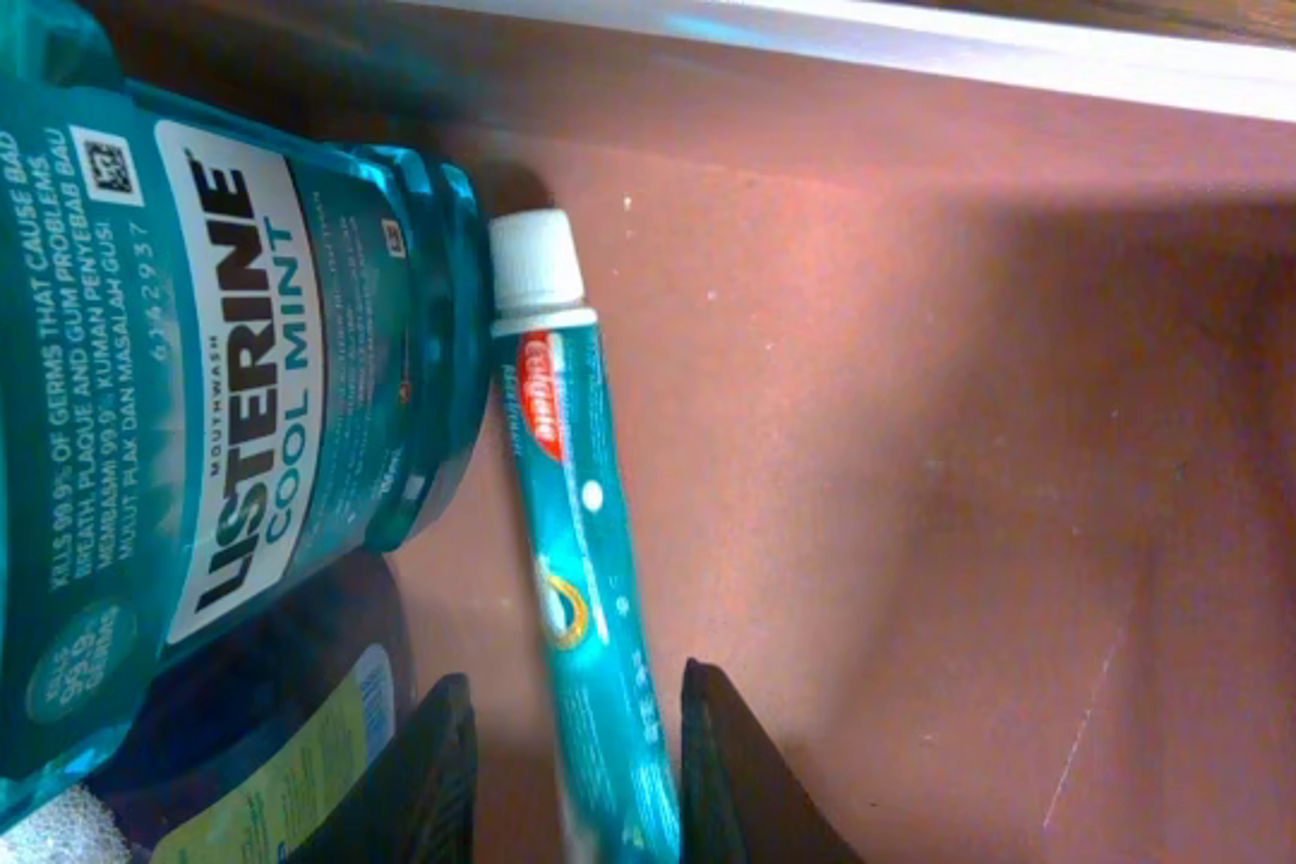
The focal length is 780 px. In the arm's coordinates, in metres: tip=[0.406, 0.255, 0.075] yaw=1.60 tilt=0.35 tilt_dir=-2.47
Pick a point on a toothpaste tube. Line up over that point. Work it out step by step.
Toothpaste tube: pixel (572, 512)
Spot straight below the gripper: (616, 558)
Error right in the image ≈ -0.008 m
Error up in the image ≈ 0.010 m
Image right, in the arm's axes = (cos(yaw), sin(yaw)) = (cos(1.60), sin(1.60)) = (-0.029, 1.000)
Image up, in the arm's axes = (-sin(yaw), cos(yaw)) = (-1.000, -0.029)
Move = error right × image right + error up × image up = -0.008 × (-0.029, 1.000) + 0.010 × (-1.000, -0.029) = (-0.010, -0.008) m
Goal = tip + move = (0.406, 0.255) + (-0.010, -0.008) = (0.396, 0.247) m
Length of the move = √((-0.010)² + (-0.008)²) = 0.013 m
Lined up to begin with (within 0.02 m)? 0.013 < 0.02, so yes
